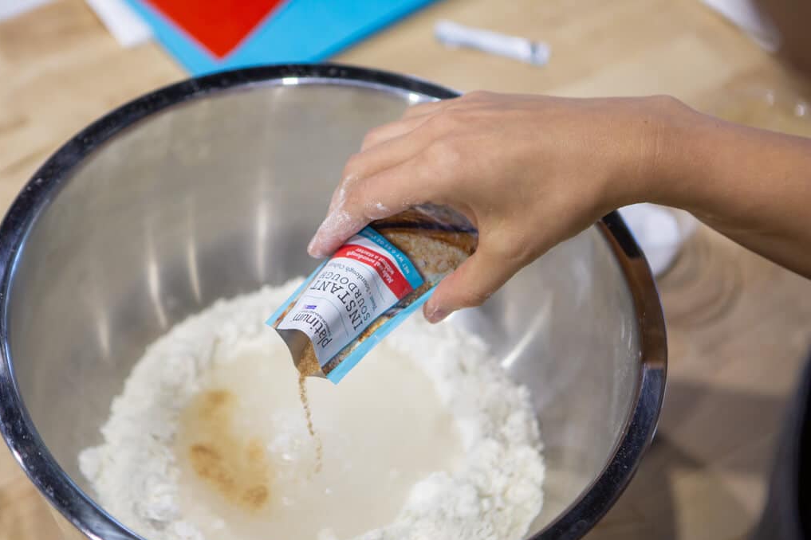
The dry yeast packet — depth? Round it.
Roughly 25 inches

